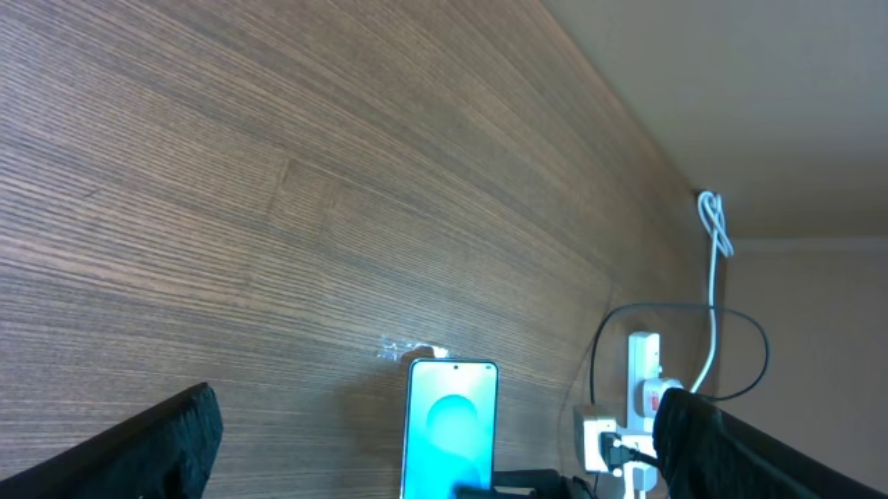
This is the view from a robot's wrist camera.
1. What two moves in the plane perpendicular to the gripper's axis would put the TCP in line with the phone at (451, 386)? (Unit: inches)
right by 0.2, then down by 6.7
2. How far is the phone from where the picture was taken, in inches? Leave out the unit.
13.4
